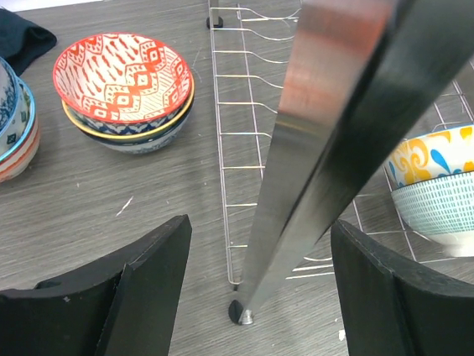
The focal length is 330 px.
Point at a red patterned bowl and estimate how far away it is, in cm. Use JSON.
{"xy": [125, 83], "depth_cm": 34.6}
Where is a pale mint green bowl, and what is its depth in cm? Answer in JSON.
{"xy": [471, 212], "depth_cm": 23.1}
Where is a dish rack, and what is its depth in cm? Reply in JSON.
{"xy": [252, 34], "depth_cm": 45.9}
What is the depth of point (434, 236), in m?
0.260
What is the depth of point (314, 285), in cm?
31.0
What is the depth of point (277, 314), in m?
0.295
